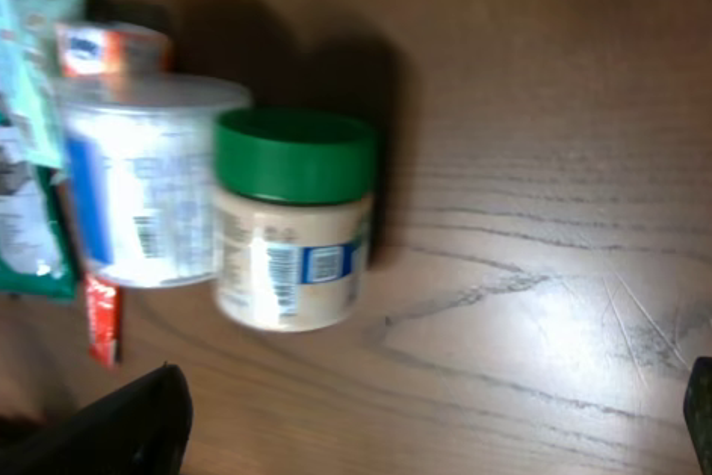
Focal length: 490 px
[request] If they were exactly equal in size, which would fill more of the frame: the jar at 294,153 or the green packet at 12,250?
[reply] The jar.
[request] If the camera photo were rotated 360 degrees, which side of the jar would the green packet at 12,250 appear on: right or left?
[reply] Left.
[request] Gripper's trailing side when heading for the jar, camera view: right or left?
[reply] Right.
[request] If the camera faces along -z, as in OpenGL, which would have the smaller z coordinate, the green packet at 12,250 or the jar?
[reply] The green packet.
